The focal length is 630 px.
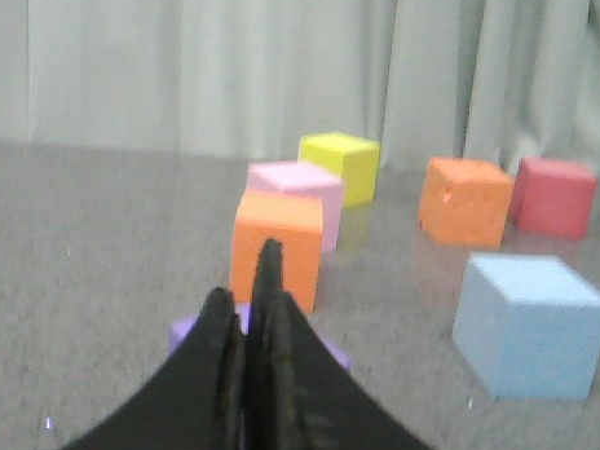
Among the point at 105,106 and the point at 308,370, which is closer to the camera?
the point at 308,370

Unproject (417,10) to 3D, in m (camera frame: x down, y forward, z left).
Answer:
(-0.251, 0.745, -0.137)

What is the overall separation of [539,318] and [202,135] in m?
0.519

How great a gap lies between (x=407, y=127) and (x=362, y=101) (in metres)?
0.066

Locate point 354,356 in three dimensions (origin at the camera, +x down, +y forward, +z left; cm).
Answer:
(7.9, 39.4, -3.3)

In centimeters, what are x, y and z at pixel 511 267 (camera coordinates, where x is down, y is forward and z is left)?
(2.5, 39.8, -12.7)

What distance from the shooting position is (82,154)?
0.735 m

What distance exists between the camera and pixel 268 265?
0.128m

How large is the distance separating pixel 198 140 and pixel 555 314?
524mm

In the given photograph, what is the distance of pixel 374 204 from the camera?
2.213 ft

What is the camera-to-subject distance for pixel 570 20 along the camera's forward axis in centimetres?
78.7

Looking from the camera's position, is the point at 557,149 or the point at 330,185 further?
the point at 557,149

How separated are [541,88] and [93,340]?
2.177ft

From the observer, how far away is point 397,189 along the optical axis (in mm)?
738

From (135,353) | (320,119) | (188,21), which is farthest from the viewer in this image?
(320,119)

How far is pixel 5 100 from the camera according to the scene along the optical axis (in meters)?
0.738

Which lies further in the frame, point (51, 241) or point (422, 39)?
point (422, 39)

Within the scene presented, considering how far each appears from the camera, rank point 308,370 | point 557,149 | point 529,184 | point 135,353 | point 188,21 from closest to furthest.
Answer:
1. point 308,370
2. point 135,353
3. point 529,184
4. point 188,21
5. point 557,149

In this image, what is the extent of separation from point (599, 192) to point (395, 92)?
282 millimetres

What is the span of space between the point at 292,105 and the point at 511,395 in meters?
0.491

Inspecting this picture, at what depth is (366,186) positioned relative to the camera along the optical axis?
667mm

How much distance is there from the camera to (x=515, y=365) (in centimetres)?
36.8

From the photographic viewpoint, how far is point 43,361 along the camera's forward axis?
348mm
